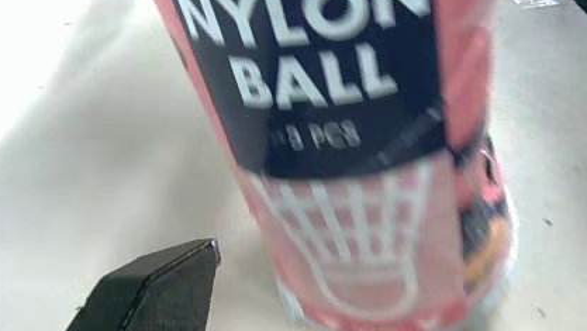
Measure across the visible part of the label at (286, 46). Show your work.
True size ≈ 3.5 cm
Opposite edges: (198, 59), (433, 26)
Size in pixels = √((433 - 198)² + (59 - 26)²) = 237 px
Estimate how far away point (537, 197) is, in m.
0.15
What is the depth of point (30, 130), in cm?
21.6
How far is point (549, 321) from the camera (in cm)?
12.6
